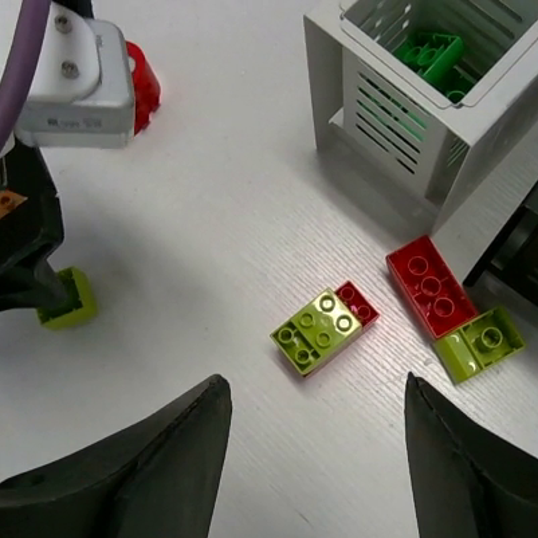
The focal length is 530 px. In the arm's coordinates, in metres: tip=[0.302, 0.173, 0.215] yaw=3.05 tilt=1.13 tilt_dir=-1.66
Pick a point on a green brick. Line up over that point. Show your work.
Green brick: at (489, 341)
Going straight down, the gripper lands at: (331, 428)
Offset right in the image ≈ 0.102 m
Offset up in the image ≈ 0.056 m
Image right, in the arm's axes = (cos(yaw), sin(yaw)) = (cos(3.05), sin(3.05)) = (-0.996, 0.091)
Image up, in the arm's axes = (-sin(yaw), cos(yaw)) = (-0.091, -0.996)
Move = offset right * image right + offset up * image up = 0.102 * (-0.996, 0.091) + 0.056 * (-0.091, -0.996) = (-0.107, -0.046) m
New position = tip + move = (0.302, 0.173) + (-0.107, -0.046) = (0.195, 0.127) m
Distance to move = sqrt((-0.107)^2 + (-0.046)^2) = 0.116 m
Already lined up (within 0.02 m)? 0.116 >= 0.02, so no
